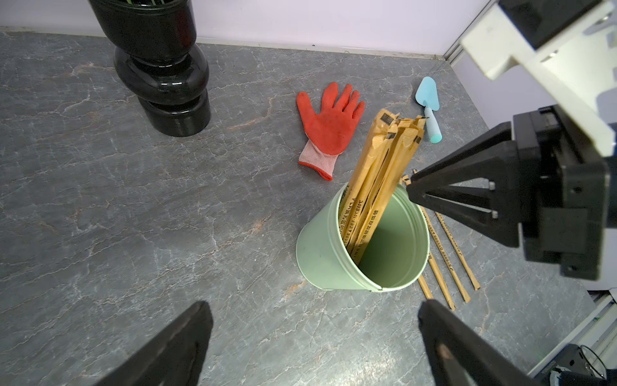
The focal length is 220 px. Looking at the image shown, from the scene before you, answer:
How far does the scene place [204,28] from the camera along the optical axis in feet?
1.439

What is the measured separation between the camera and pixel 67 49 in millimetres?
341

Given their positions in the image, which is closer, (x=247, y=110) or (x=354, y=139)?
(x=247, y=110)

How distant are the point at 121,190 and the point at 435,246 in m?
0.515

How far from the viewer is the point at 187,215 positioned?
304 millimetres

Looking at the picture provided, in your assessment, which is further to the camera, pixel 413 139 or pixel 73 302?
pixel 73 302

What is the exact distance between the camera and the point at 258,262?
0.308 meters

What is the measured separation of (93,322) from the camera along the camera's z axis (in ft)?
0.779

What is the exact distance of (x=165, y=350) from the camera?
0.067m

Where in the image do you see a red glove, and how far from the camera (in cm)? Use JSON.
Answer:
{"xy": [328, 124], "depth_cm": 43.1}

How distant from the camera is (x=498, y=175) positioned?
127mm

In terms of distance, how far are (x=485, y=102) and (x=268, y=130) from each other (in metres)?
0.654

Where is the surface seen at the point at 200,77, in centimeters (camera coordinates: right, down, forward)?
(-14.5, -13.8, 28.3)

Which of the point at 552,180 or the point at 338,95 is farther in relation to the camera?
the point at 338,95

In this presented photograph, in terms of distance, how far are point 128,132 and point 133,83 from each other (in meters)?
0.095

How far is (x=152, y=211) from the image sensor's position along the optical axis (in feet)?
0.963

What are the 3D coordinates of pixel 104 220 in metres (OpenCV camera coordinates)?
(-0.263, 0.036, 0.274)

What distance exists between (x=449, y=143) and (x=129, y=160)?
0.647 meters
